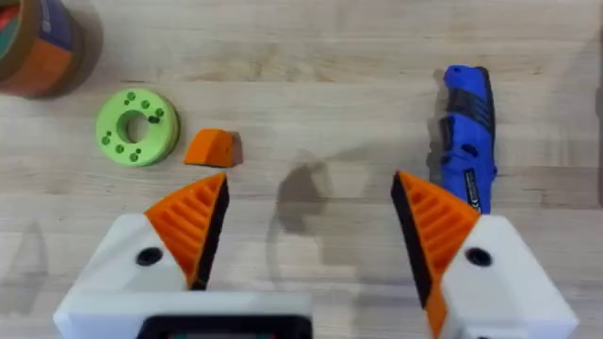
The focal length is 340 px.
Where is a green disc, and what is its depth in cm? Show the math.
Position in the image: (135, 102)
Endpoints: (96, 127), (178, 127)
Span in the image = 178 - 96 = 82 px
Real span ≈ 9.1 cm
Distance from the camera = focal length * real span / span in the image = 340 * 9.1 / 82 = 37.7 cm
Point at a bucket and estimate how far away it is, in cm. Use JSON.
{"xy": [40, 52], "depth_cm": 34.5}
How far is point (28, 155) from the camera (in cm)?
41.1
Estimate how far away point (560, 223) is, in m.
0.37
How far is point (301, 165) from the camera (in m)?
0.39
